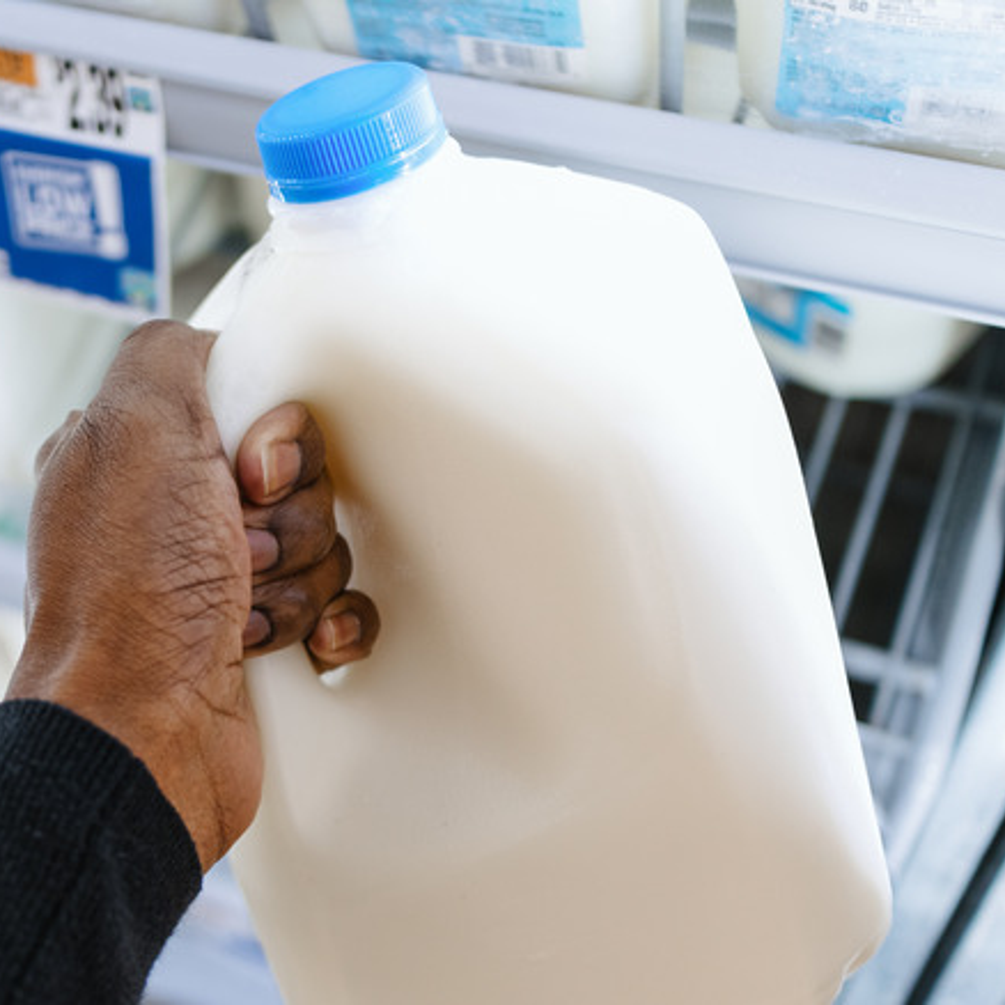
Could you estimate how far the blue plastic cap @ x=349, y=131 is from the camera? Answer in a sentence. It's about 51.6 cm away.
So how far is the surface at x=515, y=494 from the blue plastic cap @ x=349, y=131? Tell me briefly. approx 9.6 cm
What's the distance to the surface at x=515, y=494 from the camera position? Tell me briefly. 53.5 cm.
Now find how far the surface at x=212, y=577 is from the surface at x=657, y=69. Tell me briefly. 17.8 cm
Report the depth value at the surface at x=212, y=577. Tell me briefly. Maybe 55.6 cm.
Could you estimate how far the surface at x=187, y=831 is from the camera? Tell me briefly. About 56.1 cm.
